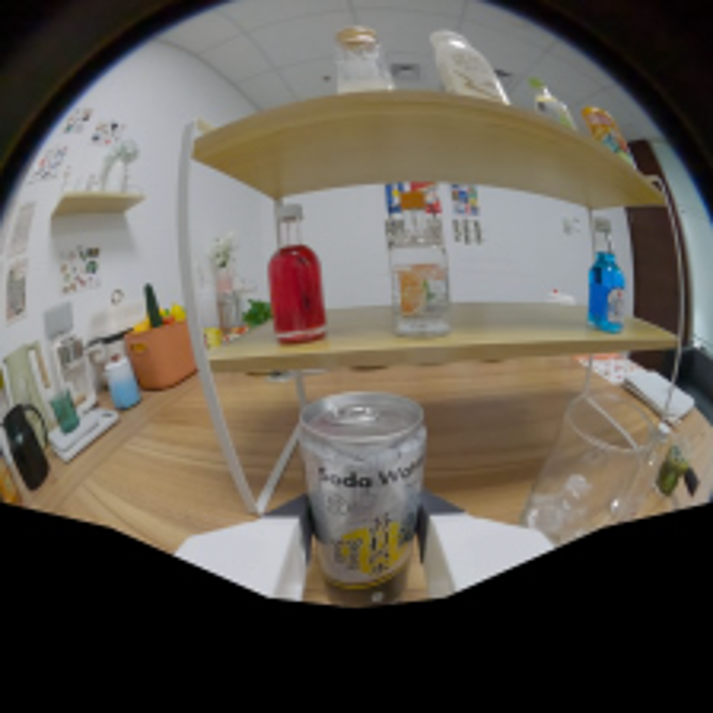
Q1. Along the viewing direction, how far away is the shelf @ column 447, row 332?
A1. Approximately 17.9 cm

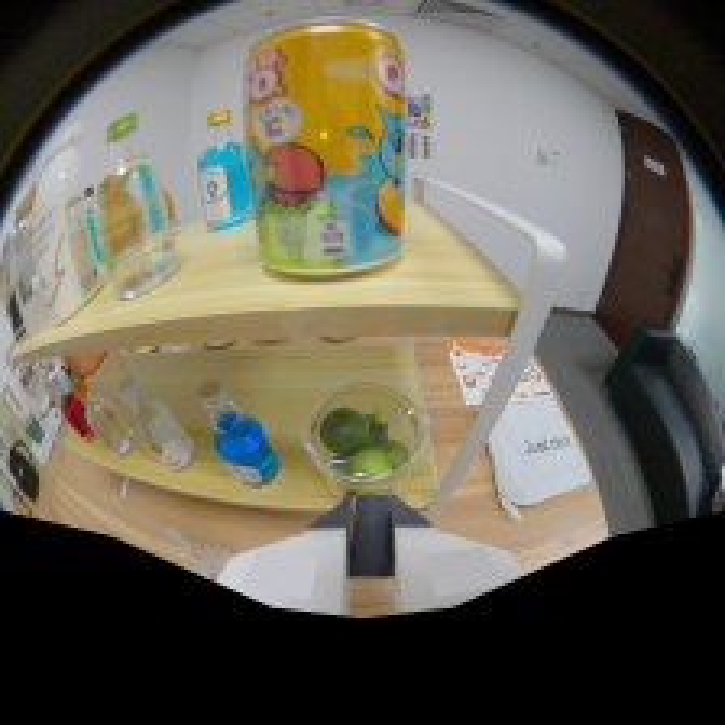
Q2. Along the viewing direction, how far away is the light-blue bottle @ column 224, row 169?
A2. Approximately 13.7 cm

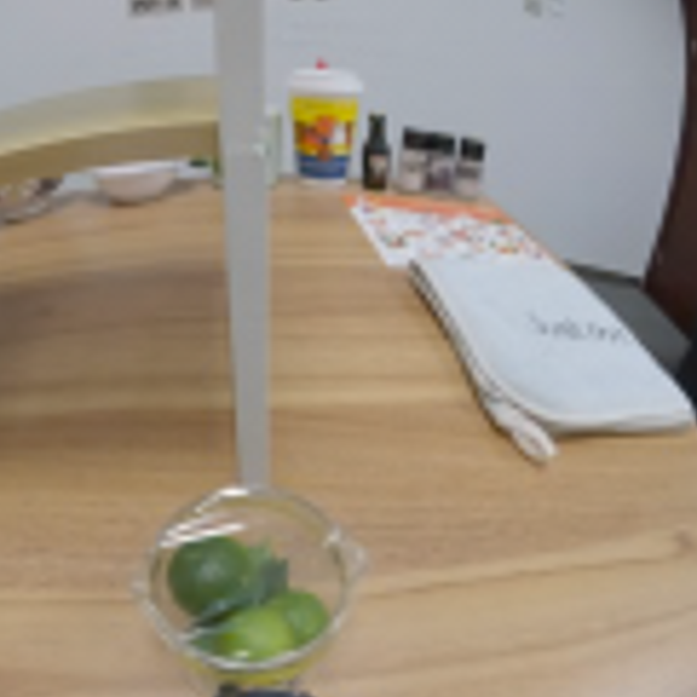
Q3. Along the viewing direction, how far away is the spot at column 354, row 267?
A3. Approximately 41.2 cm

